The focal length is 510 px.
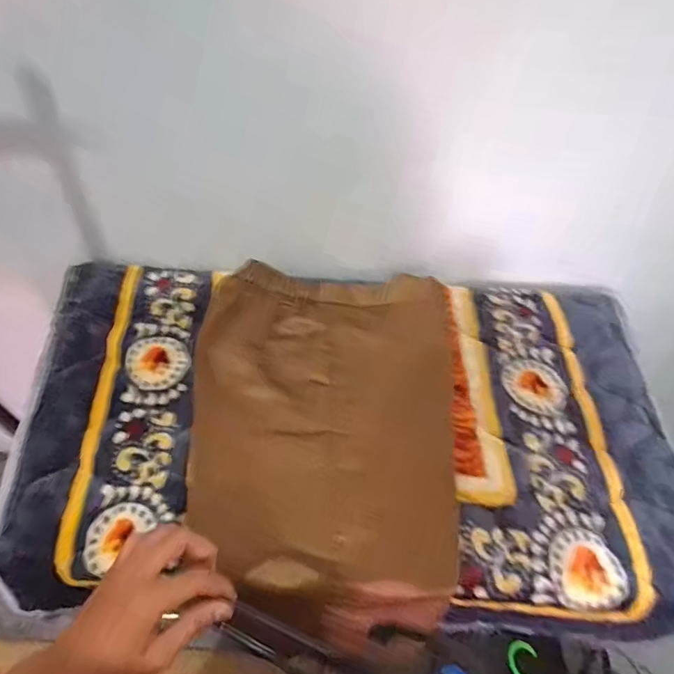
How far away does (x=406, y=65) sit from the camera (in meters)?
0.658

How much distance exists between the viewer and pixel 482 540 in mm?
564

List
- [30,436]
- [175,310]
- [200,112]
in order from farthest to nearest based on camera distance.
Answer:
[175,310]
[200,112]
[30,436]

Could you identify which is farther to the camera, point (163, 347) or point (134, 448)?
point (163, 347)

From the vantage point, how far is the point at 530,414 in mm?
655

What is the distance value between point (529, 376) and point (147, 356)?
1.599 ft

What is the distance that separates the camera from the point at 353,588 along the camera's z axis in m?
0.553

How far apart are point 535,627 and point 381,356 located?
0.369 metres

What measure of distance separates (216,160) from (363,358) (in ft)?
1.016

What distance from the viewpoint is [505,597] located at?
1.810ft

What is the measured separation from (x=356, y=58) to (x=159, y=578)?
620 millimetres

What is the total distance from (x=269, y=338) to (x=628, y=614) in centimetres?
47.7

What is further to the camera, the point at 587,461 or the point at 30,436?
the point at 587,461

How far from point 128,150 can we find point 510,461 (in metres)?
0.570

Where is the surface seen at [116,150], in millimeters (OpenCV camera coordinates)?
(-252, -212, 557)

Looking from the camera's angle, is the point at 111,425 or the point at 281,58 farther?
the point at 281,58

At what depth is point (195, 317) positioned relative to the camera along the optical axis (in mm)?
681

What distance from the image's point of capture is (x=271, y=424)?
584 millimetres

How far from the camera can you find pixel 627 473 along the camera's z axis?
63.7 centimetres

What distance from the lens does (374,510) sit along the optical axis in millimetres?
585

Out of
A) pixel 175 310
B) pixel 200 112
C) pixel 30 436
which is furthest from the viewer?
pixel 175 310

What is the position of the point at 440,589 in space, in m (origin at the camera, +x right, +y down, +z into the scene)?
(0.104, 0.260, 0.549)

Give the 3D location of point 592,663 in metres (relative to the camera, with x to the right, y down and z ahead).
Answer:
(0.414, 0.538, 0.910)
